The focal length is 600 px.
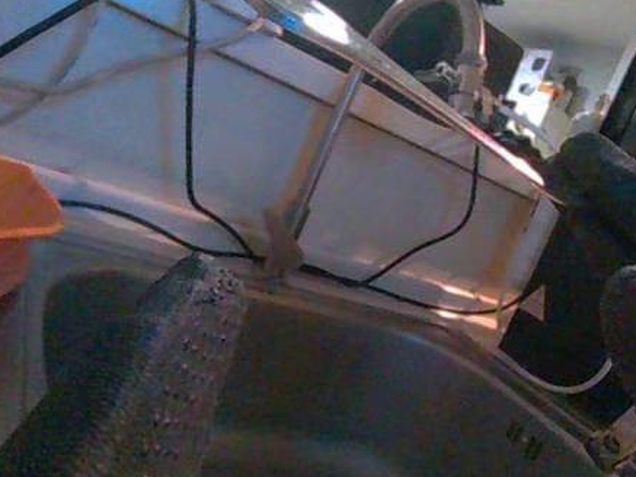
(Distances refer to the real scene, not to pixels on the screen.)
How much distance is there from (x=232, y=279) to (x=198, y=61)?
52.0cm

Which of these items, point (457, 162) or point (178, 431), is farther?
point (457, 162)

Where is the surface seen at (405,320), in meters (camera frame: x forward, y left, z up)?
(0.701, -0.105, -0.100)

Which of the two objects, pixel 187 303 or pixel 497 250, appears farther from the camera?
pixel 497 250

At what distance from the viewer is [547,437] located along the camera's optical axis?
557 millimetres

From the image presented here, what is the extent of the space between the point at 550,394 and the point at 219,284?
0.628m

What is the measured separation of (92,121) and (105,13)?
3.75 inches

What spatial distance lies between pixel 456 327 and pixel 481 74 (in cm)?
38.8

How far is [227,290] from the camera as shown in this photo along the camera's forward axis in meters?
0.098

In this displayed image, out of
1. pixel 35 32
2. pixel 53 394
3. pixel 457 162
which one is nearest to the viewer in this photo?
pixel 53 394

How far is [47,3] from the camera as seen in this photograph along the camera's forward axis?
50.7 cm

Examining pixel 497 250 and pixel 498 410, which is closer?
pixel 498 410

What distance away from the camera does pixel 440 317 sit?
30.04 inches

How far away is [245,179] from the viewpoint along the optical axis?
643 mm

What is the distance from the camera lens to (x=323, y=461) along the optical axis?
2.072 feet

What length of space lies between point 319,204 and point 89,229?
0.256 metres

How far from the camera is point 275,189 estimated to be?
26.01 inches

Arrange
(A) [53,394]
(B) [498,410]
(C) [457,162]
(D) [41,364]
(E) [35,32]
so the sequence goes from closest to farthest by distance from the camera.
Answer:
1. (A) [53,394]
2. (D) [41,364]
3. (E) [35,32]
4. (B) [498,410]
5. (C) [457,162]

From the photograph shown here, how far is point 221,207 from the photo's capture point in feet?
2.102

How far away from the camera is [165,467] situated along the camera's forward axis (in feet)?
0.230

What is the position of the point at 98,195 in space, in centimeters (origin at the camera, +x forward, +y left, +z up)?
(58.0, 20.7, 4.0)

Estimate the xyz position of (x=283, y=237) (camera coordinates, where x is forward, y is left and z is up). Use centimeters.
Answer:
(59.5, 3.4, 0.0)

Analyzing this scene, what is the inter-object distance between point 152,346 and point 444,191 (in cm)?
72.4
